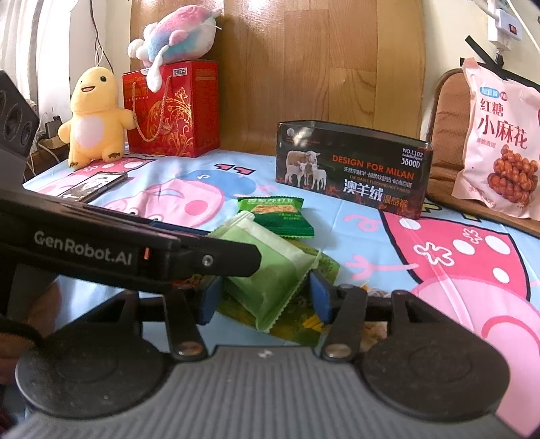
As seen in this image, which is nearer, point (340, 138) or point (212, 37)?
point (340, 138)

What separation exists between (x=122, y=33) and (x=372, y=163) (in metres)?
0.809

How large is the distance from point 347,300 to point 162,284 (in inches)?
2.58

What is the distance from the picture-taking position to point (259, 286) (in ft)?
0.425

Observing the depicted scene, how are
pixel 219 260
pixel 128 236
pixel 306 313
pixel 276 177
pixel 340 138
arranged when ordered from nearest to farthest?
pixel 128 236
pixel 219 260
pixel 306 313
pixel 340 138
pixel 276 177

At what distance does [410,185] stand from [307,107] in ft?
0.940

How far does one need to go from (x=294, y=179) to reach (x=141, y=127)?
379 millimetres

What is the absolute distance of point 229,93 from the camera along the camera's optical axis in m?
0.510

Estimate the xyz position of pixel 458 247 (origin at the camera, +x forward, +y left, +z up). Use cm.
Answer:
(20.5, -20.4, -3.3)

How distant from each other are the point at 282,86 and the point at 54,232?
0.493 metres

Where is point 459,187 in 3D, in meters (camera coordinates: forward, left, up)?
(0.323, -0.326, 0.047)

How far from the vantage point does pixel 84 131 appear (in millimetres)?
406

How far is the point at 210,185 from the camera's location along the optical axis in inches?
13.37

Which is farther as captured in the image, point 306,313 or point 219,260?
point 306,313

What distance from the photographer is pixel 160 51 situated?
1.192 feet

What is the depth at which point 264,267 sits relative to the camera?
0.136 m

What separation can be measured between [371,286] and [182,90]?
0.453m

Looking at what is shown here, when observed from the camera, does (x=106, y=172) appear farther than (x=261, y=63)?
No

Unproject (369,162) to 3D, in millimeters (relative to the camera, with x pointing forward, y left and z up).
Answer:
(269, -123, 62)

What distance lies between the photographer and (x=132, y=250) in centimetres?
7.0

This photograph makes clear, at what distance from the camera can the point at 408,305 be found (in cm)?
7.6

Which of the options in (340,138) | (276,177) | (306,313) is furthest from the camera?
(276,177)

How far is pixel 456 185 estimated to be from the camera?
327 mm
